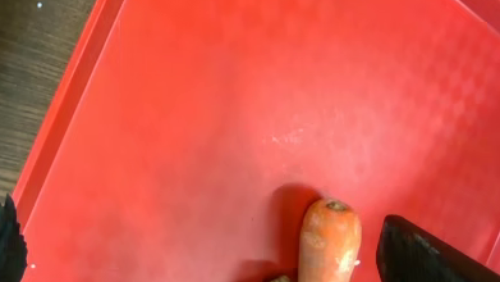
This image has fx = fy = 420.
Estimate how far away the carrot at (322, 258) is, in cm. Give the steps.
True span: about 3.2 cm
Edges: (299, 257), (355, 261)
Apparent span = sqrt((355 - 299)^2 + (261 - 257)^2) = 56 px
Distance = focal length * true span / apparent span = 420 * 3.2 / 56 = 24.0 cm
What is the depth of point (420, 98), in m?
0.290
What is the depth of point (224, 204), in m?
0.242
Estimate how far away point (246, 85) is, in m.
0.233
